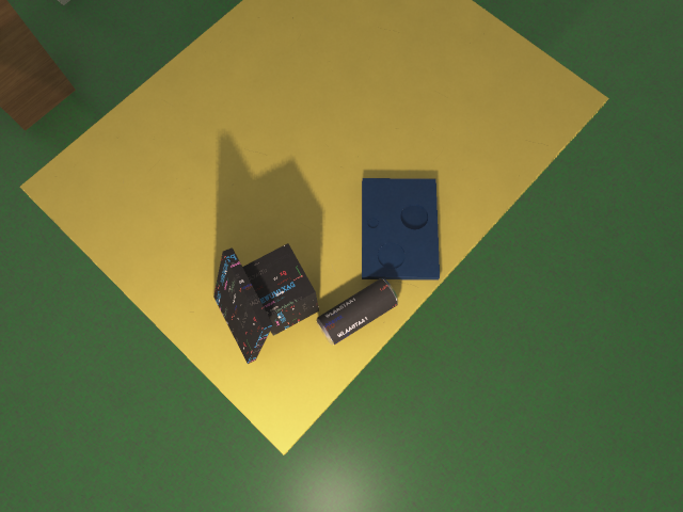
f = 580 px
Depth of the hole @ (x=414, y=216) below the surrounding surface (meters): 0.008
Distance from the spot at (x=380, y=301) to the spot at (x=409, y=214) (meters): 0.182
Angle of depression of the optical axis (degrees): 72
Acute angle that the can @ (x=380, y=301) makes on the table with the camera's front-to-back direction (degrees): 58
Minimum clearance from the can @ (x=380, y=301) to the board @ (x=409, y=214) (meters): 0.008
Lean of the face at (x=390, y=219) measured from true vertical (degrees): 90
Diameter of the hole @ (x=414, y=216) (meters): 0.049
